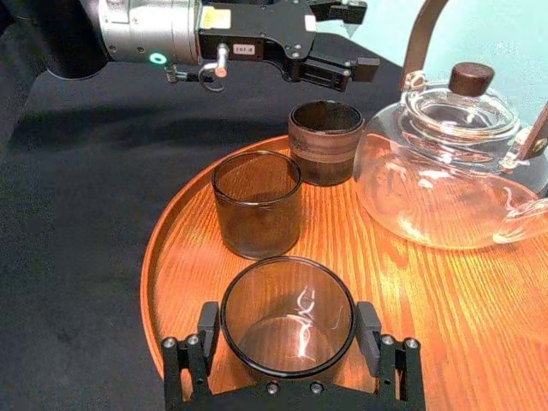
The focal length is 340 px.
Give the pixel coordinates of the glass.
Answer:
(288, 319)

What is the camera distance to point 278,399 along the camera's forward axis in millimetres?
119

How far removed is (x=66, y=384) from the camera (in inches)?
7.85

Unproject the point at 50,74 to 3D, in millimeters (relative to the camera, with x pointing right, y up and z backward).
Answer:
(-409, 246, -604)

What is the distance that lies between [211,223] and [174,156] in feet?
0.428

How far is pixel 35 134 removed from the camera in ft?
1.426

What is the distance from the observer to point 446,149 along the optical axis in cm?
23.0

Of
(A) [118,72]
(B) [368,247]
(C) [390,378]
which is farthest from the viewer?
(A) [118,72]

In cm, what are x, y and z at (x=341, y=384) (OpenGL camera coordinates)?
(3.7, -9.7, -18.8)

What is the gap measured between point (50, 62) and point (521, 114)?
0.508 meters

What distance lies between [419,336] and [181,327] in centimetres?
15.3

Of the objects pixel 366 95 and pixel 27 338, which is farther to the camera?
pixel 366 95

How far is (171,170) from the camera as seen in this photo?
36.4 centimetres

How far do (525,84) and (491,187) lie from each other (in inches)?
10.53

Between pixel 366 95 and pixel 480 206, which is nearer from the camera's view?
pixel 480 206

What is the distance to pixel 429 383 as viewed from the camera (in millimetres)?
191

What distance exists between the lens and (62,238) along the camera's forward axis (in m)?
0.291

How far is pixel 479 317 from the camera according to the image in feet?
0.725
